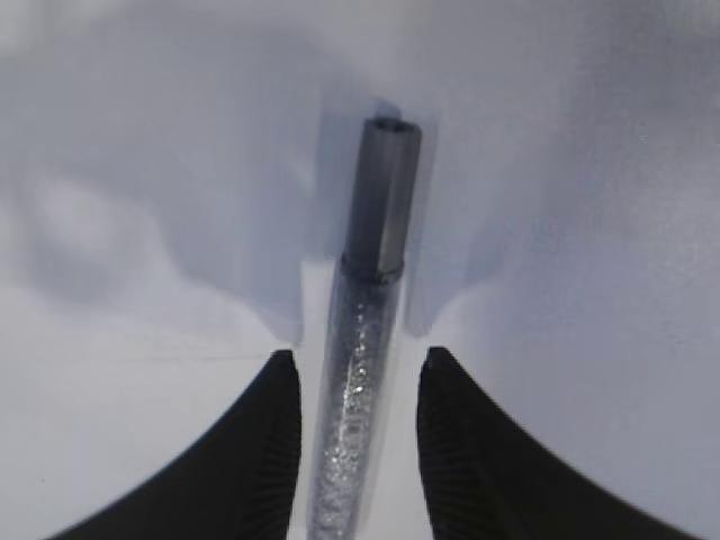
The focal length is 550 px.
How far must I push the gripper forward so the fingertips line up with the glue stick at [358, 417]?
0.8 centimetres
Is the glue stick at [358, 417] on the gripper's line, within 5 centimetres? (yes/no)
Yes
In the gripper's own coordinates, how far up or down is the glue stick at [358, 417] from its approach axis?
2.2 centimetres down
